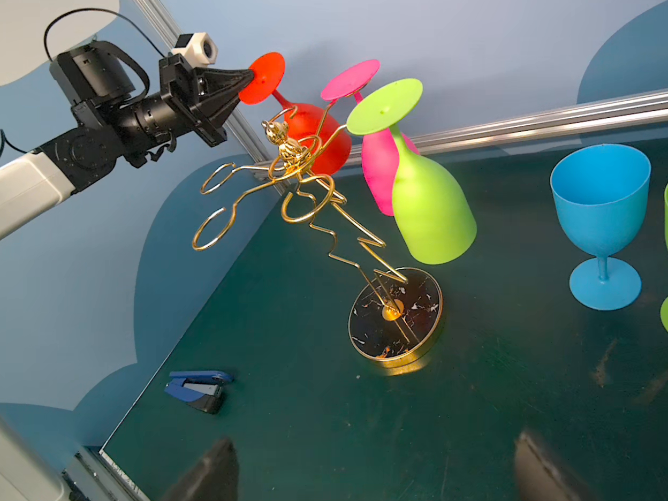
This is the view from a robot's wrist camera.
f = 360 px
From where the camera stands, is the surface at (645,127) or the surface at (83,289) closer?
The surface at (645,127)
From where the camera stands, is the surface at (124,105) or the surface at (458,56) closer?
The surface at (124,105)
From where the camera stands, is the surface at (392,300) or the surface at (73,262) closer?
The surface at (392,300)
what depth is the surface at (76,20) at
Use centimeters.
Approx. 75.1 cm
